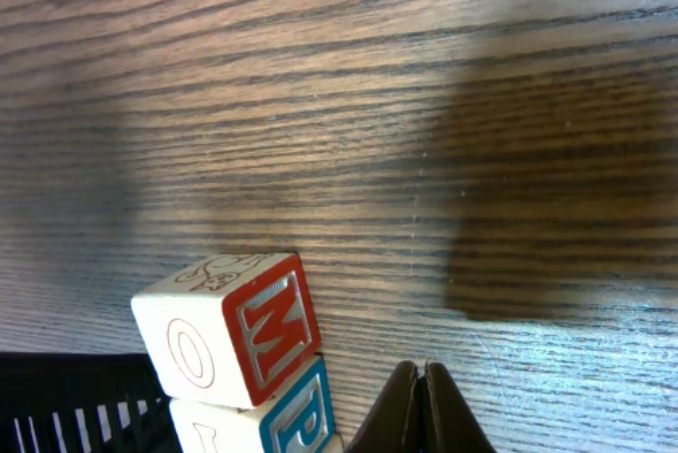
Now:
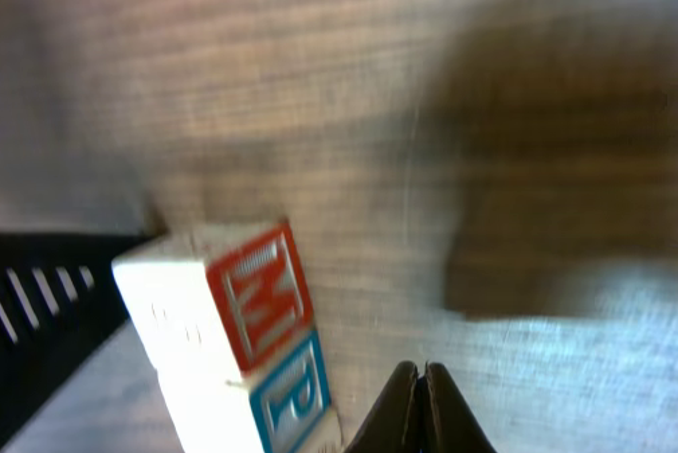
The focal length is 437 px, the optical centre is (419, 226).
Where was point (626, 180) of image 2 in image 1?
[621, 221]
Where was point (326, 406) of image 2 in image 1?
[331, 432]
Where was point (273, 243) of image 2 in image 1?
[284, 275]
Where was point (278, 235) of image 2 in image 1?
[289, 268]
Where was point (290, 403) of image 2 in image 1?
[297, 431]
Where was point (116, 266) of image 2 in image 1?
[135, 300]
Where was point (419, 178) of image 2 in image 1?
[426, 214]
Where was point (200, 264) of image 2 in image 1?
[216, 296]
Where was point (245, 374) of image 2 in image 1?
[255, 403]
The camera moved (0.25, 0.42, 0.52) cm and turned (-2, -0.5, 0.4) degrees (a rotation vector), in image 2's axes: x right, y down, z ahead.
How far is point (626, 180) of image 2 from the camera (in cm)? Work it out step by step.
Same point in image 1: (621, 221)
Lens distortion: small
Without the rotation = (621, 221) rotated by (2, 0.5, -0.4) degrees = (626, 204)
Disparity in y = 204 - 180 = 24 px
Pixels from centre = 204 - 226 = -22 px
Depth = (focal length * move down - pixels from centre * move ahead) / disparity = (437 * 0.42 - (-22) * 0.52) / 24 = (183.54 - (-11.44)) / 24 = 194.98 / 24 = 8.1 cm
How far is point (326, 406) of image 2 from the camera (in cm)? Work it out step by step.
Same point in image 1: (331, 432)
Lens distortion: small
Without the rotation = (331, 432) rotated by (2, 0.5, -0.4) degrees = (338, 414)
Disparity in x = 338 - 326 = 12 px
Pixels from centre = 338 - 419 = -81 px
Depth = (focal length * move right - pixels from centre * move ahead) / disparity = (437 * 0.25 - (-81) * 0.52) / 12 = (109.25 - (-42.12)) / 12 = 151.37 / 12 = 12.6 cm
